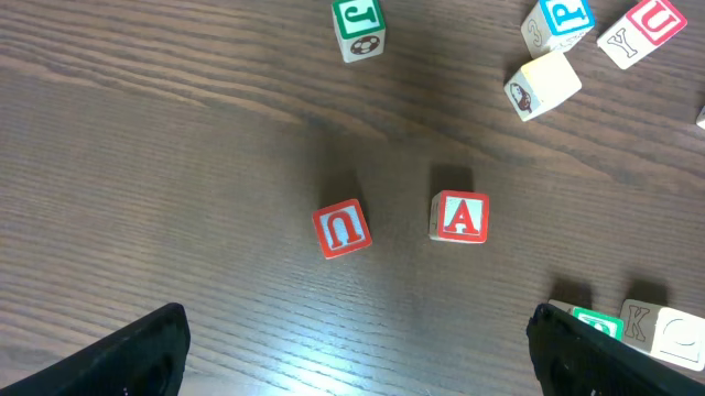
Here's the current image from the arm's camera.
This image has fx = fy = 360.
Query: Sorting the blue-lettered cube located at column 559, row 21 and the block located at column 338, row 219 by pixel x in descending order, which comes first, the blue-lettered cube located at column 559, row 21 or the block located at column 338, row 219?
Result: The blue-lettered cube.
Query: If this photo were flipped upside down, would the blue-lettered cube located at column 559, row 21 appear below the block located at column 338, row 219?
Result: Yes.
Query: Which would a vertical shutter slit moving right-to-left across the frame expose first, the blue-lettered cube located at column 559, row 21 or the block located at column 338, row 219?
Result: The blue-lettered cube.
